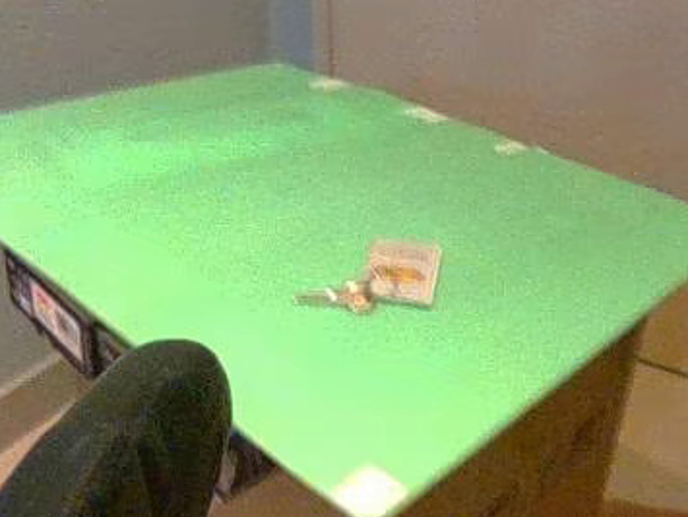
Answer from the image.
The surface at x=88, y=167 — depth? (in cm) 67.8cm
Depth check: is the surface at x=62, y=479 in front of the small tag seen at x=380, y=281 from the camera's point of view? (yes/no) yes
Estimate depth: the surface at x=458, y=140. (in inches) 30.4in
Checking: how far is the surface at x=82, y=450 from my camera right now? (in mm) 73mm
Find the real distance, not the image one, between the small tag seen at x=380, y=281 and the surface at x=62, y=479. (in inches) 17.7in
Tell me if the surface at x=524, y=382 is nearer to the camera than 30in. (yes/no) yes
